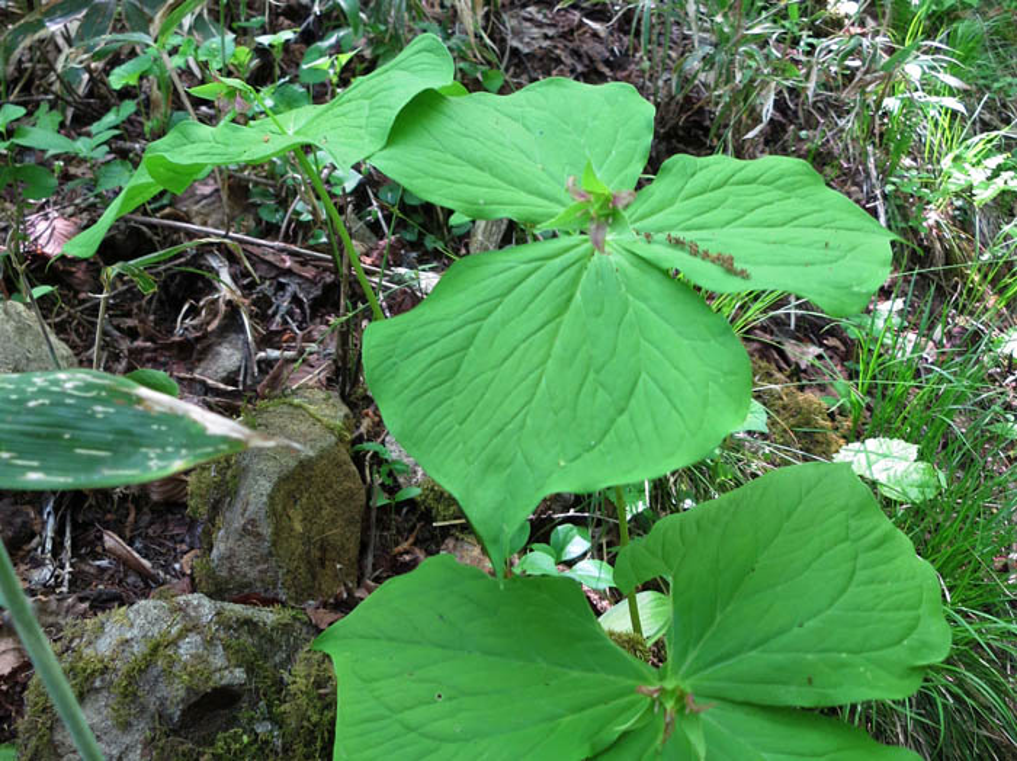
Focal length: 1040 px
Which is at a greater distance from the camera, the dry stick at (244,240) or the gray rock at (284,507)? The dry stick
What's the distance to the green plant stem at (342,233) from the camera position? 61 cm
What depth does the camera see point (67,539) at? 75 cm
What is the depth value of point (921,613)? 54 cm
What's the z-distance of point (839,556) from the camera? 56 cm
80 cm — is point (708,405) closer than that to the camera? Yep
